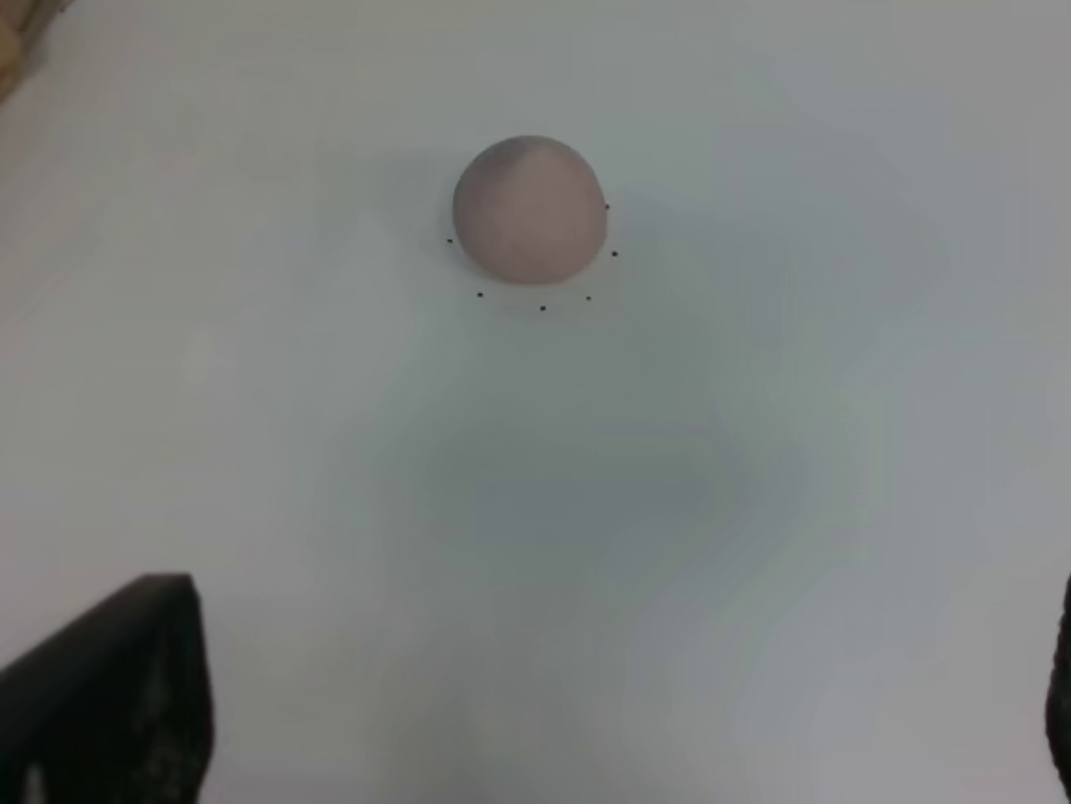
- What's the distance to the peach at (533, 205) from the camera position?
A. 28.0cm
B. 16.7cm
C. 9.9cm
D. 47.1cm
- D
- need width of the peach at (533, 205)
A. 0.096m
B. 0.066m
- B
